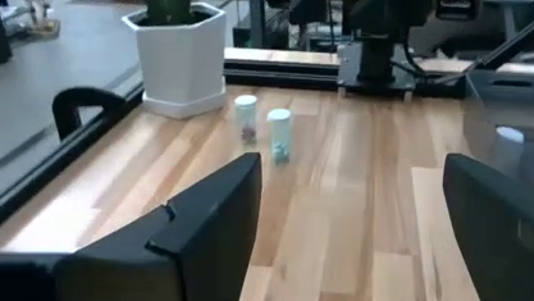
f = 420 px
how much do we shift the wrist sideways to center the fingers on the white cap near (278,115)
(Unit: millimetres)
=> 65 mm left.
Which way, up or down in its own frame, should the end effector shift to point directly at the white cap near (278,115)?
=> Down.
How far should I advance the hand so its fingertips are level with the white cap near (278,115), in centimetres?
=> 36.8 cm.
